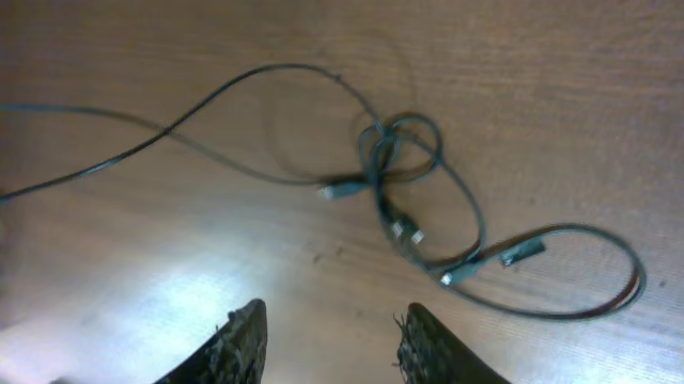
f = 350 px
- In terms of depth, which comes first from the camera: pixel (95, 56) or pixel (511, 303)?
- pixel (511, 303)
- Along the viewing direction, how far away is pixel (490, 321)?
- around 29.4 cm
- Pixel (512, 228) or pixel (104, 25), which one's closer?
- pixel (512, 228)
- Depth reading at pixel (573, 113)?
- around 25.6 cm
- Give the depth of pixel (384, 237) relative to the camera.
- around 32.0 cm
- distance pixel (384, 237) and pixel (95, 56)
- around 42.7 cm
